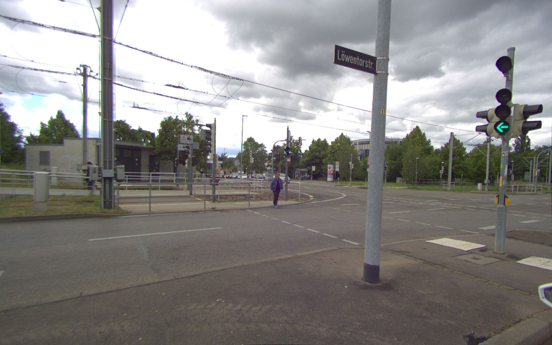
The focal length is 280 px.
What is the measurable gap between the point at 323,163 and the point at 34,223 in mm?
73174

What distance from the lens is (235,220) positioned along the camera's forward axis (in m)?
8.31

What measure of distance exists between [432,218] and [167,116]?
27.9 m

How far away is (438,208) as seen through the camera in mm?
13330

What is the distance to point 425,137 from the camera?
216ft

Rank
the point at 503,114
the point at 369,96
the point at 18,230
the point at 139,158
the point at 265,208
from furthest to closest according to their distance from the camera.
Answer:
the point at 139,158, the point at 265,208, the point at 18,230, the point at 503,114, the point at 369,96

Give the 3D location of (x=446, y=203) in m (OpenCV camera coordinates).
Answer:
(9.35, 1.53, 15.70)

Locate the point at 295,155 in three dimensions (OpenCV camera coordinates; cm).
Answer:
(451, -483, 7549)

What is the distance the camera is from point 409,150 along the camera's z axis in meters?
54.1

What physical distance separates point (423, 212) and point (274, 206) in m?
6.16

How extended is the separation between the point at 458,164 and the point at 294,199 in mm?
62906

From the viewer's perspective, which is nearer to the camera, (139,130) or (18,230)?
(18,230)

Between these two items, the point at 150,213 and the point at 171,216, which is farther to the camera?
the point at 150,213

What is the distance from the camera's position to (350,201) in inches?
593

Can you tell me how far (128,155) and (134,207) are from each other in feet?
69.7

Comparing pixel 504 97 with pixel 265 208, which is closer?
pixel 504 97

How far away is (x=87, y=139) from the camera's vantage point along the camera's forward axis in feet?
83.0

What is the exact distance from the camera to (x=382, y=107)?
3.50m

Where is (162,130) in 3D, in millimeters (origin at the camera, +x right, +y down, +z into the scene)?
(-12847, -4750, 31583)

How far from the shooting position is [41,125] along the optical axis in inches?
1522

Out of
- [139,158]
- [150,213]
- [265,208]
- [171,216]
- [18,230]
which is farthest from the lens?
[139,158]

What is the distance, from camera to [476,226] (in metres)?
8.39

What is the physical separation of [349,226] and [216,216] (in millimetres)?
4114
